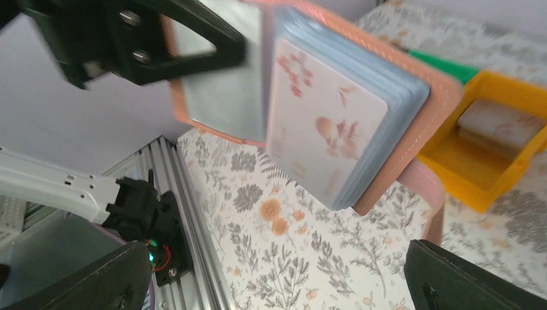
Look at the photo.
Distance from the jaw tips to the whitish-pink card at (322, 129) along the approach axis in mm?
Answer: 48 mm
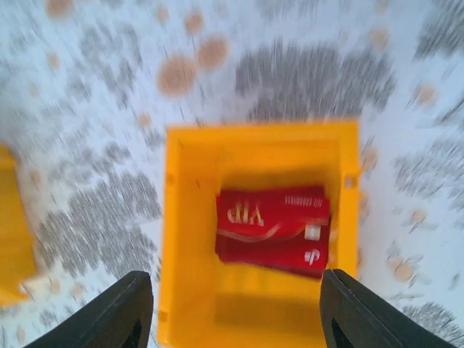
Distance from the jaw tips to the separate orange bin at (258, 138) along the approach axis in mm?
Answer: 110 mm
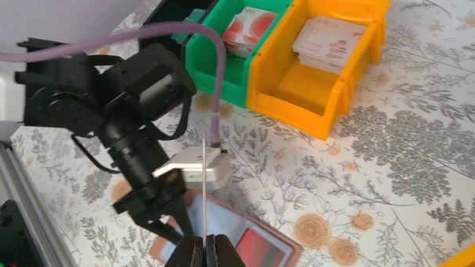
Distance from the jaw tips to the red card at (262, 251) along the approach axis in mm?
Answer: 228 mm
